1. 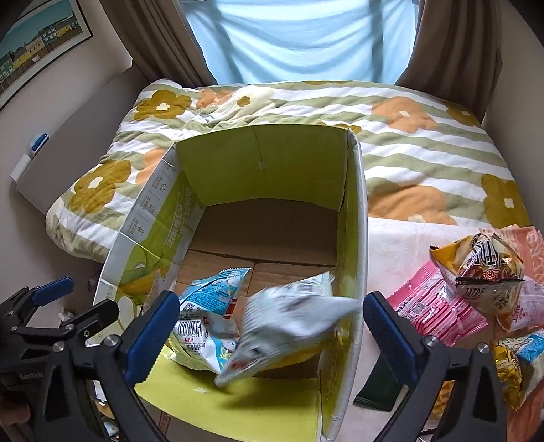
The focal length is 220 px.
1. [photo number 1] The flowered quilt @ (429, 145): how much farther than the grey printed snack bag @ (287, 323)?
17.9 inches
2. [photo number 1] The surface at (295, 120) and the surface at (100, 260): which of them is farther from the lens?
the surface at (295, 120)
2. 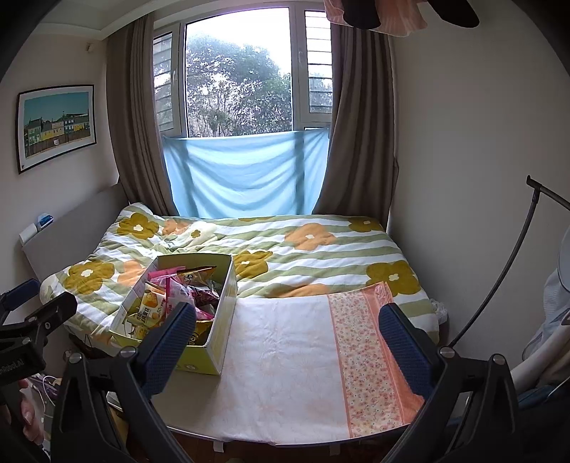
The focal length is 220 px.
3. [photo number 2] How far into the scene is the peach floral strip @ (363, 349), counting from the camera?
17.1 inches
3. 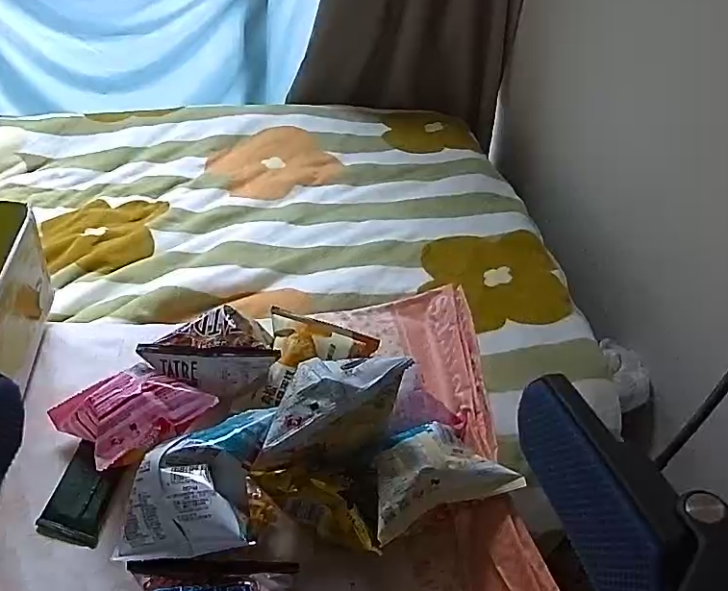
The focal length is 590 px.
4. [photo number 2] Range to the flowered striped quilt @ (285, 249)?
45.6 inches
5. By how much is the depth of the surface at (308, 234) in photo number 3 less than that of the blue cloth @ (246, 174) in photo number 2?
22.7 inches
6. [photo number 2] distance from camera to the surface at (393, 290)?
32.1 inches
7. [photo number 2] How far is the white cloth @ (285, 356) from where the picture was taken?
17.3 inches
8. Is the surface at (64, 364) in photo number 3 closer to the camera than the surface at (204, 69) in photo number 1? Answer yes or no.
yes
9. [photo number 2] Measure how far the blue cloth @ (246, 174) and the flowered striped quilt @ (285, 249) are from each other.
30.5 inches
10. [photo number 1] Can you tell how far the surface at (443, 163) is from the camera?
21.0 inches
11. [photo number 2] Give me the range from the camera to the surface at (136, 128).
45.8 inches
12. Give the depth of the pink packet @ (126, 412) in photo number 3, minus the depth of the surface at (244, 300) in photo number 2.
-7.2 inches
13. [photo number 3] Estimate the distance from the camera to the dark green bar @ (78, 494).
16.3 inches
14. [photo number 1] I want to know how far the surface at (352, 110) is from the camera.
29.5 inches
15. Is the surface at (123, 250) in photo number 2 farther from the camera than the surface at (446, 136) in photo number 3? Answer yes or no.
no
